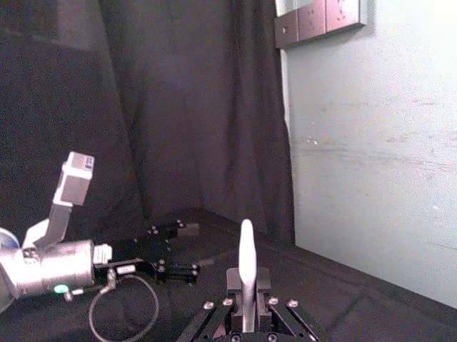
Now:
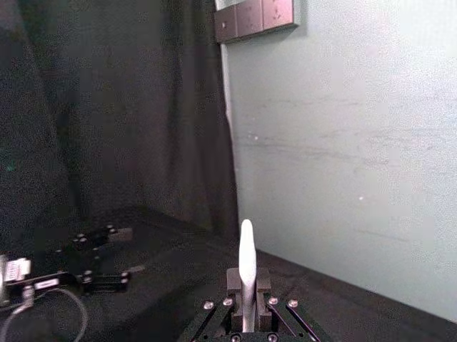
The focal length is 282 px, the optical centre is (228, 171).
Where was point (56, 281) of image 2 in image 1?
[133, 268]
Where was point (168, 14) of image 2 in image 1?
[230, 23]
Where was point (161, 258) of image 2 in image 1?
[222, 257]
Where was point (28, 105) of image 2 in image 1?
[106, 111]
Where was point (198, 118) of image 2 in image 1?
[256, 123]
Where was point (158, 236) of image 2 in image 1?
[218, 236]
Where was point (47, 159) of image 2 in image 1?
[119, 160]
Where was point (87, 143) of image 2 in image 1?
[153, 146]
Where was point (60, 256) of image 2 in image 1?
[137, 246]
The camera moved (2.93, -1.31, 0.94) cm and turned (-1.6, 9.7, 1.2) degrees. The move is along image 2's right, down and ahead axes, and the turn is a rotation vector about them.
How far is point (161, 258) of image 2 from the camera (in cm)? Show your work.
Same point in image 1: (222, 257)
Lens distortion: small
Corrected for the turn = (222, 257) rotated by (1.6, -9.7, -1.2) degrees = (176, 250)
Shift in x = 176 − 161 = 15 px
Pixels from centre = 176 − 228 = -52 px
Depth = (focal length × move right − pixels from centre × move ahead) ÷ shift = (282 × 2.93 − (-52) × 0.94) ÷ 15 = (826.26 − (-48.88)) ÷ 15 = 875.14 ÷ 15 = 58.3 cm
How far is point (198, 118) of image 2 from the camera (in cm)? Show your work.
Same point in image 1: (256, 123)
Lens distortion: small
Corrected for the turn = (256, 123) rotated by (1.6, -9.7, -1.2) degrees = (207, 115)
Shift in x = 207 − 198 = 9 px, too small to triangulate
Depth ≈ 90.6 cm
